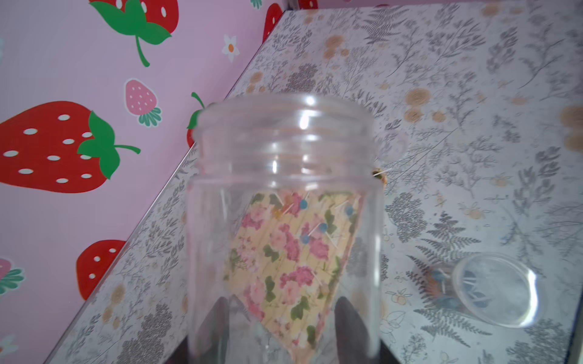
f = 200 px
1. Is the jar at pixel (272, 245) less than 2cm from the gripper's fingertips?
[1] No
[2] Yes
1
